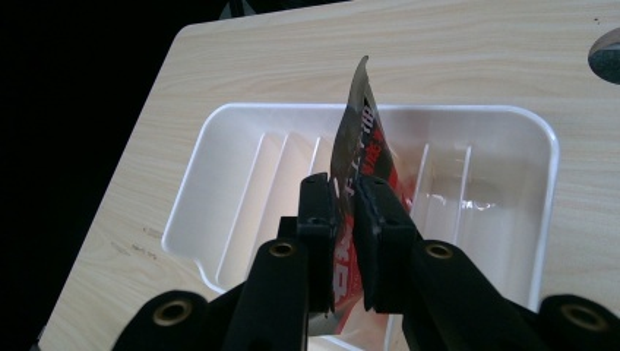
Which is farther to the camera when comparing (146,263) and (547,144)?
(146,263)

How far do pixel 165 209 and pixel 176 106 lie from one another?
152 mm

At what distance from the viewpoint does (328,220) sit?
78 mm

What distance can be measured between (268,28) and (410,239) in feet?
1.297

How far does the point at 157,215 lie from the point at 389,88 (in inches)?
12.06

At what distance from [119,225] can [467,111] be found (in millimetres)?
430

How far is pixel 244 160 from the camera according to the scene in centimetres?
27.7

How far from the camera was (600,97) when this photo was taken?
216mm

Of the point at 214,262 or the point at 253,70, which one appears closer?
the point at 214,262

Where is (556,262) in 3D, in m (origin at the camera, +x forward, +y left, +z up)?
(0.199, -0.156, -0.055)

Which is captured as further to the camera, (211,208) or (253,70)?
(253,70)

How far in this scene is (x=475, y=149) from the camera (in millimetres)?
191

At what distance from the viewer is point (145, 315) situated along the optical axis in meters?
0.055

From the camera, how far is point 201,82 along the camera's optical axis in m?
0.434

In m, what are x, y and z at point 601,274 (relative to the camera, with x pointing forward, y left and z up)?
(0.188, -0.174, -0.059)

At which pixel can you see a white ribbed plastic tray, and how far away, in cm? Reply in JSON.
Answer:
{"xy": [540, 154], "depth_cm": 15.3}

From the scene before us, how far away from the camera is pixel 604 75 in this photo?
0.221 meters

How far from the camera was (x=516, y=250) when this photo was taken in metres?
0.210
